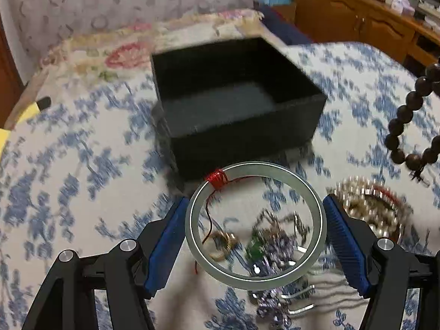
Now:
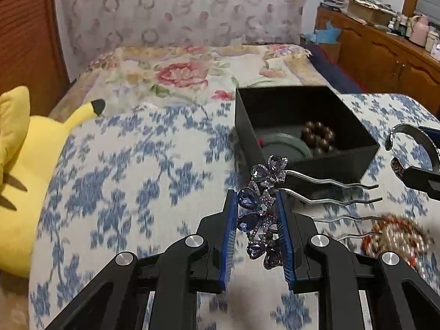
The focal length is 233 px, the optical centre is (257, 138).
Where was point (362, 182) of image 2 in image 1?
[313, 144]
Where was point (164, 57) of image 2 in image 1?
[112, 40]
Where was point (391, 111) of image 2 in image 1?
[347, 60]
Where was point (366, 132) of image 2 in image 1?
[310, 82]
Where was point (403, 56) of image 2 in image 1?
[362, 11]
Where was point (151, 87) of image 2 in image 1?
[99, 74]
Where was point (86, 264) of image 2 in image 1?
[25, 279]
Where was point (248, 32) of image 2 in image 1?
[200, 3]
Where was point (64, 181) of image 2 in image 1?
[1, 193]
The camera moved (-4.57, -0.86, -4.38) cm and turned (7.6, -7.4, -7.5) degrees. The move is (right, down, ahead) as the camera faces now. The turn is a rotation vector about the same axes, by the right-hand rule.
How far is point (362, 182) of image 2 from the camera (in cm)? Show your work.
Match in image 1: (313, 144)
Lens distortion: too large to triangulate
Depth ≈ 25.2 cm
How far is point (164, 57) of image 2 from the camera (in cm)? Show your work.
Match in image 1: (112, 40)
Lens distortion: too large to triangulate
Depth ≈ 118.0 cm
